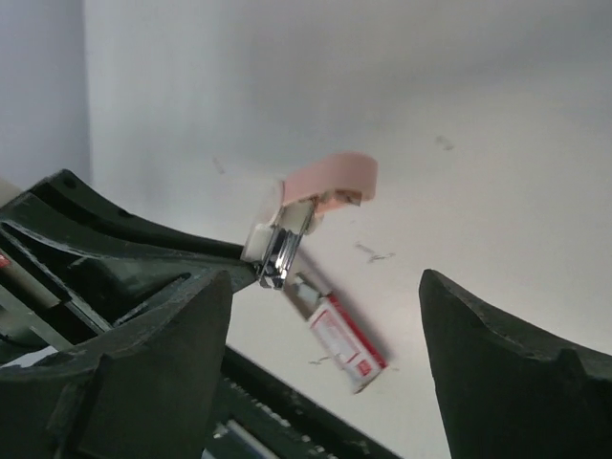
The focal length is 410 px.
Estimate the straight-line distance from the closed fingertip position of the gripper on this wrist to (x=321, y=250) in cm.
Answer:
19.2

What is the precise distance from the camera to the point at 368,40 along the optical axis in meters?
0.28

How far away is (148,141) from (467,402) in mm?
519

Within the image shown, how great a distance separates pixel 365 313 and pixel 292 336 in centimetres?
9.5

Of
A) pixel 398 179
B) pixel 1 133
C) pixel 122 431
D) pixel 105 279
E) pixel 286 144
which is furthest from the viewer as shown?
pixel 1 133

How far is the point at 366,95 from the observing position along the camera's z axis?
0.29 metres

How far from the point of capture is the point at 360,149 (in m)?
0.30

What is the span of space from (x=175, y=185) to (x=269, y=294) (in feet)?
0.63

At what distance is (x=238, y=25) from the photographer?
38.0 centimetres

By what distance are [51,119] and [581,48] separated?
72.5 cm

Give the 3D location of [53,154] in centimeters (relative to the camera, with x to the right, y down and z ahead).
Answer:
(-40.7, -12.1, 68.3)

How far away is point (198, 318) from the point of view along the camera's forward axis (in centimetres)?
11.1

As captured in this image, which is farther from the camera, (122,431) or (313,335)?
(313,335)

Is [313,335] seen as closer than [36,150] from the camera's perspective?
Yes

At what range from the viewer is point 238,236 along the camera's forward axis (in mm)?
420

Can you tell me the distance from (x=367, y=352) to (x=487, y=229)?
0.13 meters

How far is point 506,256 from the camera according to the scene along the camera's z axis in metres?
0.23

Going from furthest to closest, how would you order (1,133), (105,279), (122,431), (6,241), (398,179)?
(1,133) → (398,179) → (105,279) → (6,241) → (122,431)

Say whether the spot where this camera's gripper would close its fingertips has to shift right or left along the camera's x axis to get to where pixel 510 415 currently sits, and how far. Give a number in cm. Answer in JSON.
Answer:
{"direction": "right", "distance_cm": 3.2}

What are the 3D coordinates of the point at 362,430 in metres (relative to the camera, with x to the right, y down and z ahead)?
(0.047, 0.165, 0.334)

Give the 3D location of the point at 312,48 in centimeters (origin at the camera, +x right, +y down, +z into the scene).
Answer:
(0.5, -14.2, 32.1)

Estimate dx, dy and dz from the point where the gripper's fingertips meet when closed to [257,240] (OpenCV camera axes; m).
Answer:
(-0.033, -0.011, 0.078)

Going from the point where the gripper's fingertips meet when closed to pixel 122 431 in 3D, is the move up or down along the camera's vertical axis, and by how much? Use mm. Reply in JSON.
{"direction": "down", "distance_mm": 17}

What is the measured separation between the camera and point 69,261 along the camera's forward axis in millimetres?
213

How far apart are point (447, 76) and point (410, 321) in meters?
0.17

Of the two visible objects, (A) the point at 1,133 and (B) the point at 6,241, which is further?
(A) the point at 1,133

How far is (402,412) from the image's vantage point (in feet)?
0.99
